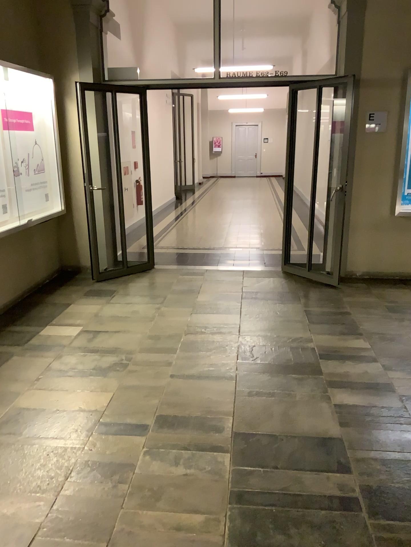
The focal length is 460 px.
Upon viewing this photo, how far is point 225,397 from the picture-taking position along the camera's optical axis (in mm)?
2805

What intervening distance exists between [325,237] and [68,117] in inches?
118

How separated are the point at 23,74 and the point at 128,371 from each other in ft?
9.96

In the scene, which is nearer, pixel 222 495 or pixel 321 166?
pixel 222 495

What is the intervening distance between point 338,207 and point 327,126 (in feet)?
2.71

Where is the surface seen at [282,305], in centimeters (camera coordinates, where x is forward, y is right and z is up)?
(432, 74, -36)

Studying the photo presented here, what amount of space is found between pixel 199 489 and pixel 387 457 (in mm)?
949

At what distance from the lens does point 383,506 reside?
77.2 inches

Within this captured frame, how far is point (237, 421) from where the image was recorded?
8.41ft

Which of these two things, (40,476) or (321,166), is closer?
(40,476)

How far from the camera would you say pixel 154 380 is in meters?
3.02

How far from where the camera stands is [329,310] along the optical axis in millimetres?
4234

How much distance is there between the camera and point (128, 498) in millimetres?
2016

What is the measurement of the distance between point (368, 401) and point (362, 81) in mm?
3579

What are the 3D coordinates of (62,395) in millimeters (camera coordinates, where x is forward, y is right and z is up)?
(2842, -890, -799)

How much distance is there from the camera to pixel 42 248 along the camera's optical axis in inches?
192

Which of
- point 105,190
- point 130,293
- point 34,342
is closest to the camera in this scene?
point 34,342

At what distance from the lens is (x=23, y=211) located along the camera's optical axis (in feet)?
14.8

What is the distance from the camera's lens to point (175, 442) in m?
2.39

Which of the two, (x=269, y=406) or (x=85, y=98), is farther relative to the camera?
(x=85, y=98)

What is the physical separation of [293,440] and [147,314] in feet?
6.75

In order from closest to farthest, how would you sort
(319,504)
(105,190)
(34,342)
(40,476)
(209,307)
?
(319,504) → (40,476) → (34,342) → (209,307) → (105,190)

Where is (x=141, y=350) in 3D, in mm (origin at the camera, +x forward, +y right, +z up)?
(3451, -480, -630)
